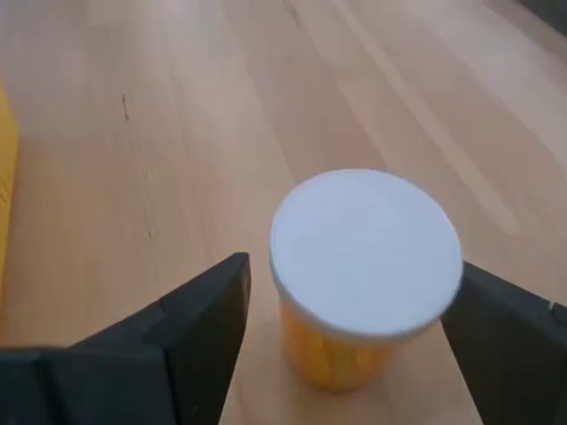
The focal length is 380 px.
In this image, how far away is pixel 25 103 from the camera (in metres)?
0.22

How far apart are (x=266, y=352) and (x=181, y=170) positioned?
97mm

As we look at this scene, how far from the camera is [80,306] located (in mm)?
147

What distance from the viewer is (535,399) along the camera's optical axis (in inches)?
2.51

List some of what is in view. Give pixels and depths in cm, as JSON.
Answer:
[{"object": "lone bottle", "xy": [364, 262], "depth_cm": 8.0}]

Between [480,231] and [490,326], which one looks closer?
[490,326]

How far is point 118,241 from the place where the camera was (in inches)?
6.44

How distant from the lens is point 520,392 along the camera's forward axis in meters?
0.07

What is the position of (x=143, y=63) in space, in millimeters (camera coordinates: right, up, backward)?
(-86, 93, -242)

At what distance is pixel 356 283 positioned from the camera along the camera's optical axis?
3.11 inches

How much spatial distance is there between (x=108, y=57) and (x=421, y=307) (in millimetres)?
247

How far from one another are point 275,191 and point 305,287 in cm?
10.3

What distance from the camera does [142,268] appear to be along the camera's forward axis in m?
0.16

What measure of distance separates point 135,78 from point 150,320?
202 millimetres

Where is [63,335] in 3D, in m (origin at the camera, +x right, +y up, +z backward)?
(-0.077, -0.044, -0.140)

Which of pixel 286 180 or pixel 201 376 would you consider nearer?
pixel 201 376

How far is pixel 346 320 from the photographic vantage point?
77 mm

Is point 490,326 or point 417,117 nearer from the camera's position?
point 490,326
